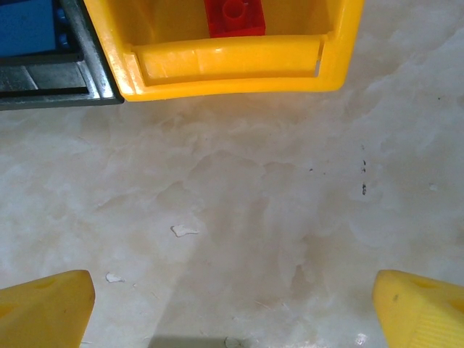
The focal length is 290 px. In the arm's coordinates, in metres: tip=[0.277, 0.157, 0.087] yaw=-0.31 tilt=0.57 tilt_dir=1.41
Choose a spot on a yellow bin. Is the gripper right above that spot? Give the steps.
Yellow bin: pixel (232, 61)
Spot straight below the gripper: (245, 249)
Error right in the picture ≈ -0.004 m
Error up in the picture ≈ 0.097 m
Picture right, in the arm's axes = (cos(yaw), sin(yaw)) = (cos(-0.31), sin(-0.31)) = (0.952, -0.305)
Picture up, in the arm's axes = (-sin(yaw), cos(yaw)) = (0.305, 0.952)
Move = error right × picture right + error up × picture up = -0.004 × (0.952, -0.305) + 0.097 × (0.305, 0.952) = (0.026, 0.094) m
New position = tip + move = (0.277, 0.157) + (0.026, 0.094) = (0.303, 0.251) m
Length of the move = √(0.026² + 0.094²) = 0.098 m
Lined up (within 0.02 m)? 0.098 ≥ 0.02, so no
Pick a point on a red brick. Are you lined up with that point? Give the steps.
Red brick: pixel (233, 16)
Spot straight below the gripper: (245, 249)
Error right in the picture ≈ -0.004 m
Error up in the picture ≈ 0.135 m
Picture right, in the arm's axes = (cos(yaw), sin(yaw)) = (cos(-0.31), sin(-0.31)) = (0.952, -0.305)
Picture up, in the arm's axes = (-sin(yaw), cos(yaw)) = (0.305, 0.952)
Move = error right × picture right + error up × picture up = -0.004 × (0.952, -0.305) + 0.135 × (0.305, 0.952) = (0.037, 0.130) m
New position = tip + move = (0.277, 0.157) + (0.037, 0.130) = (0.314, 0.287) m
Length of the move = √(0.037² + 0.130²) = 0.135 m
Lined up (within 0.02 m)? 0.135 ≥ 0.02, so no
